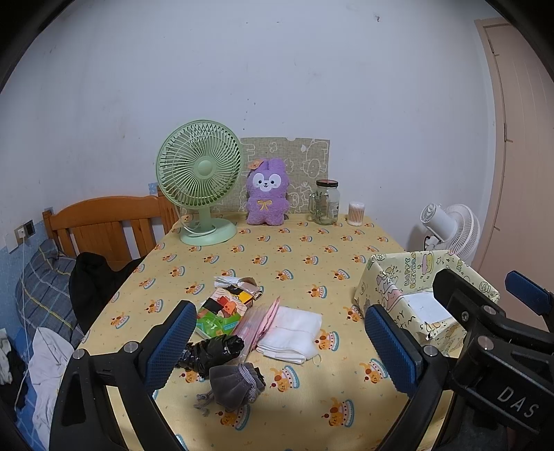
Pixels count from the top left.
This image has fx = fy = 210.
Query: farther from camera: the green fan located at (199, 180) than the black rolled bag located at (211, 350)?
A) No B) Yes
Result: B
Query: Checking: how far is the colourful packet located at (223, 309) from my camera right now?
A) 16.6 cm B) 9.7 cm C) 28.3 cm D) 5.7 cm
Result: C
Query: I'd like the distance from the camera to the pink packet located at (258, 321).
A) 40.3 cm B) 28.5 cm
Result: B
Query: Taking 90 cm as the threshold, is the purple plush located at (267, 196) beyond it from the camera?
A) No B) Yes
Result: A
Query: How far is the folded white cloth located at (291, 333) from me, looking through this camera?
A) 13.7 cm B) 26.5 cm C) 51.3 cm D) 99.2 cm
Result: B
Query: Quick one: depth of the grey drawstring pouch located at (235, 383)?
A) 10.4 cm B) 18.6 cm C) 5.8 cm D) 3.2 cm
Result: B
